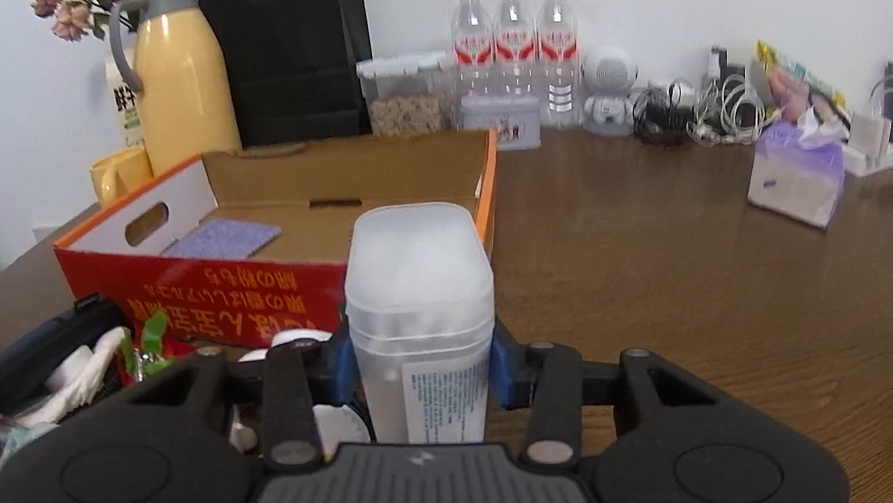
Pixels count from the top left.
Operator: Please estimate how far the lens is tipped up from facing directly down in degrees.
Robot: 60°
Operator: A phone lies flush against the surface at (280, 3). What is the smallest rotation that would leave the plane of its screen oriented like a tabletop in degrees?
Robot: 88°
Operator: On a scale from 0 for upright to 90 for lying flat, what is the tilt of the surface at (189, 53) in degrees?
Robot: 11°
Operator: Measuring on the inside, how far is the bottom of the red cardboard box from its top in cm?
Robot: 7.0 cm
